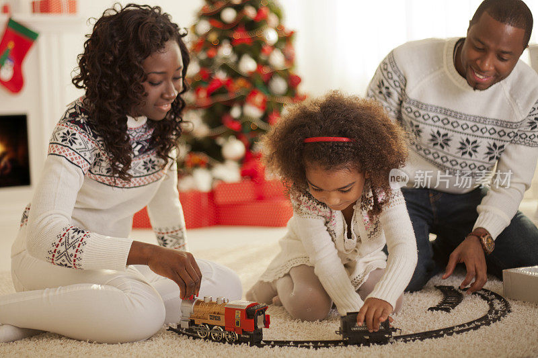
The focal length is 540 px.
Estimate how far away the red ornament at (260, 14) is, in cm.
327.3
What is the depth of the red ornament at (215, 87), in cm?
324.8
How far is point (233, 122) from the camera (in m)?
3.242
